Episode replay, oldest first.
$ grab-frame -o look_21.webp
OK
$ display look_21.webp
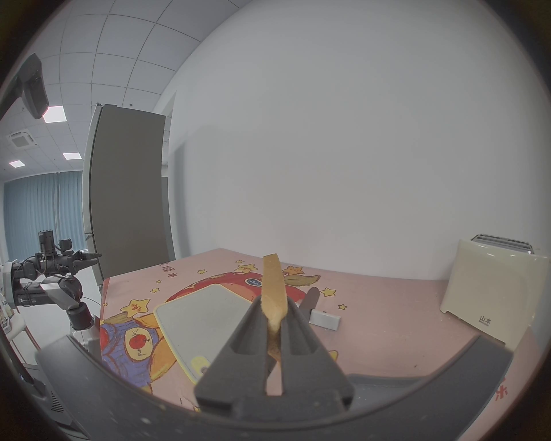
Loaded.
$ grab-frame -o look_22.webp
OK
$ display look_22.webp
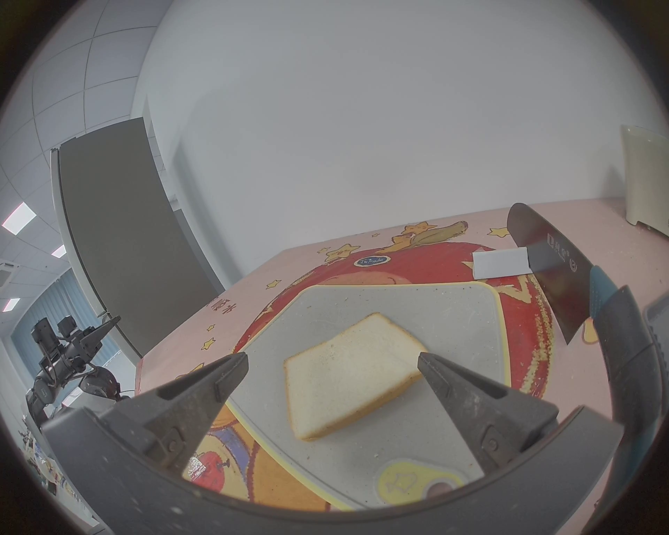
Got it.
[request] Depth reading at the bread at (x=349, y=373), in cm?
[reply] 12.8 cm
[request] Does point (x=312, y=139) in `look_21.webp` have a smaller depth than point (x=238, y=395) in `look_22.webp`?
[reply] no
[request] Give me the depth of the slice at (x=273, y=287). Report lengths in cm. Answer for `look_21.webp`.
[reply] 8.0 cm
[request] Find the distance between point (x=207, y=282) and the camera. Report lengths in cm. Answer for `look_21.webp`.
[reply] 42.9 cm
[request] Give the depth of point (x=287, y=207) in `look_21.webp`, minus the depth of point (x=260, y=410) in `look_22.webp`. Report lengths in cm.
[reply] 42.6 cm
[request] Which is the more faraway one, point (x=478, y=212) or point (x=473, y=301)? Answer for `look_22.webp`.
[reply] point (x=478, y=212)
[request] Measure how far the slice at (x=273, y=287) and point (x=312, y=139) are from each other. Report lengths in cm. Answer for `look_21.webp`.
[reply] 51.2 cm
